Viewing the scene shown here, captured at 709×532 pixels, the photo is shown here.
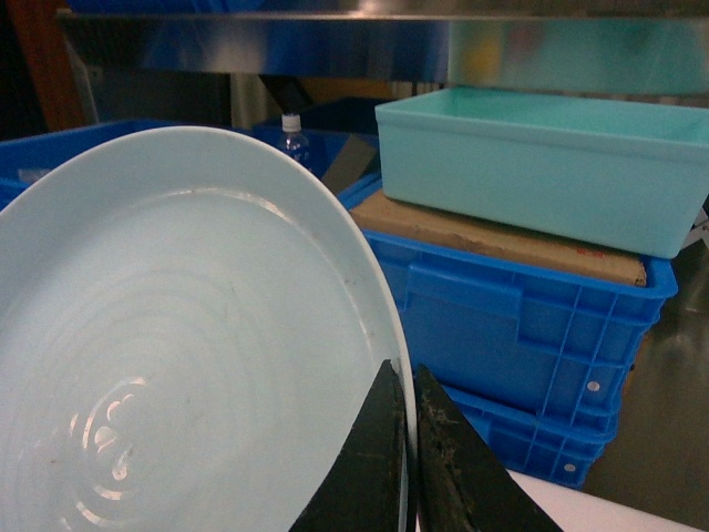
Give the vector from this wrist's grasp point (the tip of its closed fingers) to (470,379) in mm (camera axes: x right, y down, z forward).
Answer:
(103, 83, 355)

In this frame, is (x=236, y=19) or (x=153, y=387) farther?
(x=236, y=19)

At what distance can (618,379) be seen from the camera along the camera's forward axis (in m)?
0.391

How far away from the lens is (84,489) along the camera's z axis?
0.405 feet

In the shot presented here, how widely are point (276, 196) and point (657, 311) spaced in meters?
0.348

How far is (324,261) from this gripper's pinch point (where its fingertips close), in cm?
3.6

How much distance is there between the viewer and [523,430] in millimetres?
450

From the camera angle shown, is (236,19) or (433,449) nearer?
(433,449)

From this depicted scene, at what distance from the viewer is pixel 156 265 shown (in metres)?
0.141

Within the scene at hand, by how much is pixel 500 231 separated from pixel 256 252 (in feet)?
1.285

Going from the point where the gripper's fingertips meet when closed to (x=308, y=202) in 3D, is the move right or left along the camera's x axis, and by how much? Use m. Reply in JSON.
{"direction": "left", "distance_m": 0.022}

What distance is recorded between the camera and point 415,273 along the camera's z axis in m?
0.410

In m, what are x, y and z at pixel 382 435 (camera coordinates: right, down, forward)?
(0.004, 0.027, 0.075)

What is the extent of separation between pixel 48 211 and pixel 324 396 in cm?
10.9

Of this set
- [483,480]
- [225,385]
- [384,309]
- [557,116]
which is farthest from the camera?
[557,116]

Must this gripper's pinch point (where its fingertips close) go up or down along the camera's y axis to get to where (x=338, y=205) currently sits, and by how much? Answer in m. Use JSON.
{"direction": "up", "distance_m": 0.039}

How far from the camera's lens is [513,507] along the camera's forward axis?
63 millimetres

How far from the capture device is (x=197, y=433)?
12.0 cm

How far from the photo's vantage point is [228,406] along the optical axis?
0.395 ft

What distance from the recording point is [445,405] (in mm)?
82

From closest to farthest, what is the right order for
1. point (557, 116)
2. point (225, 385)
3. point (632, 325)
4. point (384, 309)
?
point (384, 309)
point (225, 385)
point (632, 325)
point (557, 116)

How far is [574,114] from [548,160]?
224 mm

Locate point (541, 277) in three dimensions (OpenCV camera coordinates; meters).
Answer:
(0.150, 0.001, 0.370)

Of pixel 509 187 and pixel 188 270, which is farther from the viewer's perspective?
pixel 509 187

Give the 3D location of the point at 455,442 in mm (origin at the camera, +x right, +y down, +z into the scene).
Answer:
(16, 28, 74)

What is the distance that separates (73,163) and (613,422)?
1.543 feet

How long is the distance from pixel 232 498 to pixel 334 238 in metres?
0.070
